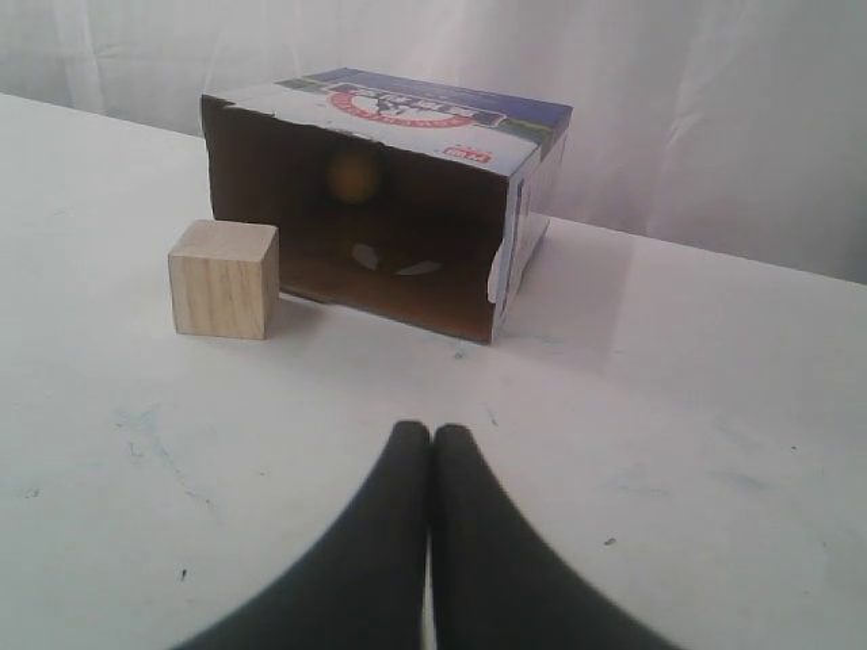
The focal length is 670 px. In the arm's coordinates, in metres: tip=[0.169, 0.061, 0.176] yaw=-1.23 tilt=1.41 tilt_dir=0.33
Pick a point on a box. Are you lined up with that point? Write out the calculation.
Box: pixel (407, 122)
Spot straight below the gripper: below the picture
Offset right in the picture ≈ -0.011 m
Offset up in the picture ≈ 0.402 m
Picture right, in the arm's axes = (cos(yaw), sin(yaw)) = (cos(-1.23), sin(-1.23)) = (0.334, -0.942)
Picture up, in the arm's axes = (-sin(yaw), cos(yaw)) = (0.942, 0.334)
Move = offset right * picture right + offset up * picture up = -0.011 * (0.334, -0.942) + 0.402 * (0.942, 0.334) = (0.375, 0.145) m
New position = tip + move = (0.169, 0.061) + (0.375, 0.145) = (0.544, 0.206) m
Length of the move = sqrt(0.375^2 + 0.145^2) = 0.402 m
Lined up (within 0.02 m)? 0.402 >= 0.02, so no
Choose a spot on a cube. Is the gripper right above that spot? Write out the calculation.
Cube: pixel (222, 279)
Spot straight below the gripper: below the picture
Offset right in the picture ≈ -0.127 m
Offset up in the picture ≈ 0.302 m
Picture right, in the arm's axes = (cos(yaw), sin(yaw)) = (cos(-1.23), sin(-1.23)) = (0.334, -0.942)
Picture up, in the arm's axes = (-sin(yaw), cos(yaw)) = (0.942, 0.334)
Move = offset right * picture right + offset up * picture up = -0.127 * (0.334, -0.942) + 0.302 * (0.942, 0.334) = (0.242, 0.221) m
New position = tip + move = (0.169, 0.061) + (0.242, 0.221) = (0.411, 0.282) m
Length of the move = sqrt(0.242^2 + 0.221^2) = 0.328 m
Lined up (within 0.02 m)? 0.328 >= 0.02, so no
